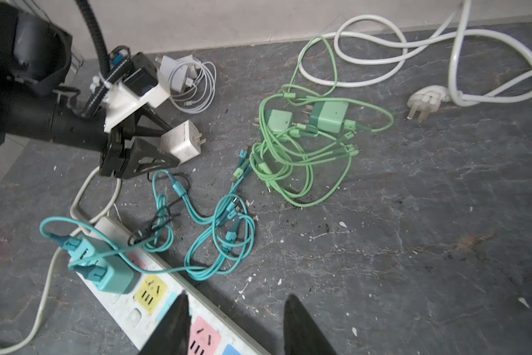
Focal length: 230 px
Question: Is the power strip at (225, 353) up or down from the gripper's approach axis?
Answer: Shift down.

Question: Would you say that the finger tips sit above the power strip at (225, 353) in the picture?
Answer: Yes.

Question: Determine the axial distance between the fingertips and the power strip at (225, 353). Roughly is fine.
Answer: Around 0.06 m to go.

